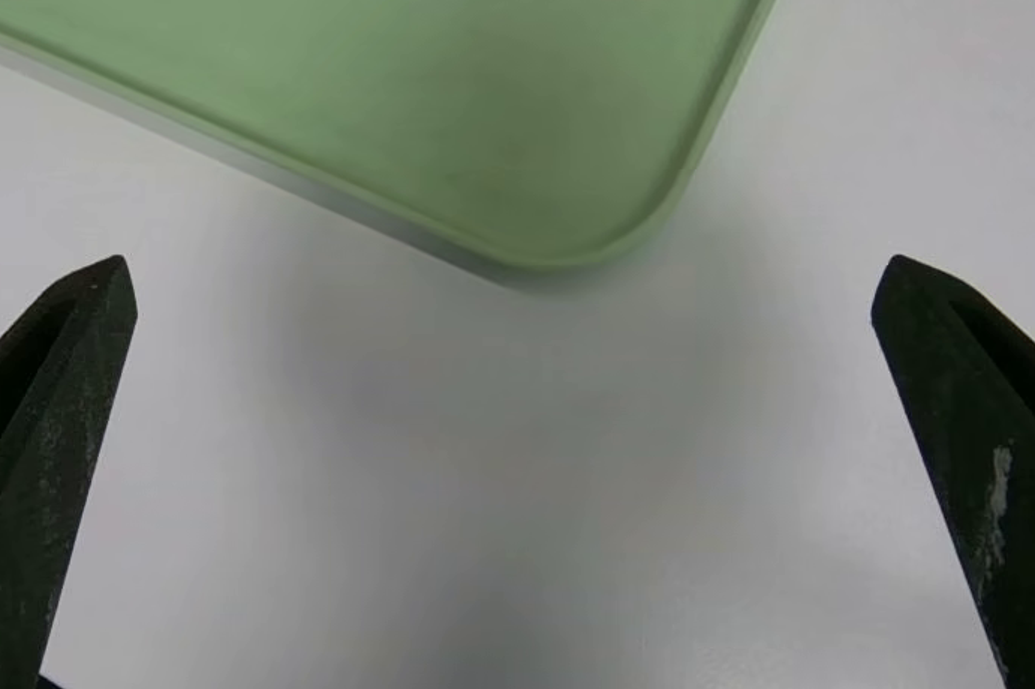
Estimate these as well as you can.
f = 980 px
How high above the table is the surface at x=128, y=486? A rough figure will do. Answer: Its height is 0.00 m.
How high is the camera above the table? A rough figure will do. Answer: It's 0.24 m up.
